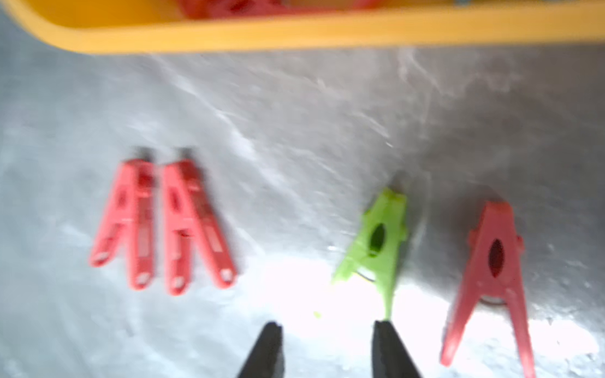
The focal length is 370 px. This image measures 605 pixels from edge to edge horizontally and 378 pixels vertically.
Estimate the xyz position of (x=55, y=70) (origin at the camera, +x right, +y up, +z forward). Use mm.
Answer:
(-132, 60, 195)

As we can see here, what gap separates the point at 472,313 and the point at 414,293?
2.2 cm

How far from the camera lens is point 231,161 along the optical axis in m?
0.16

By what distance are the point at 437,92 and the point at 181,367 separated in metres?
0.17

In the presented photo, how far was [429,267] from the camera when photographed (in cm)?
13.9

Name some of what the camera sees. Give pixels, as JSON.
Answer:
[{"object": "yellow storage box", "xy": [286, 34]}]

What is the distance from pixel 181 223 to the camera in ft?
0.54

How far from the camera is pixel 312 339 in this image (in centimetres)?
16.2

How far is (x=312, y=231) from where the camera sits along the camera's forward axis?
154 mm

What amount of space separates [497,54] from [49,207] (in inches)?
9.11

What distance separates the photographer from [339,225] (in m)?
0.15

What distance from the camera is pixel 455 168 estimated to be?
0.426 ft

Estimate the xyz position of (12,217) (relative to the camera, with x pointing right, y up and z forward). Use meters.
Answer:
(-0.168, -0.014, 0.223)

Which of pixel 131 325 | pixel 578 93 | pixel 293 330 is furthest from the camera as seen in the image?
pixel 131 325

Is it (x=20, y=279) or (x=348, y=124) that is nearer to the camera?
(x=348, y=124)

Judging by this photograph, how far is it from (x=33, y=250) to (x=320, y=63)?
0.20 meters

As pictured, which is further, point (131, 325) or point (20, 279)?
point (20, 279)

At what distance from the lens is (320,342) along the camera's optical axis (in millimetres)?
161
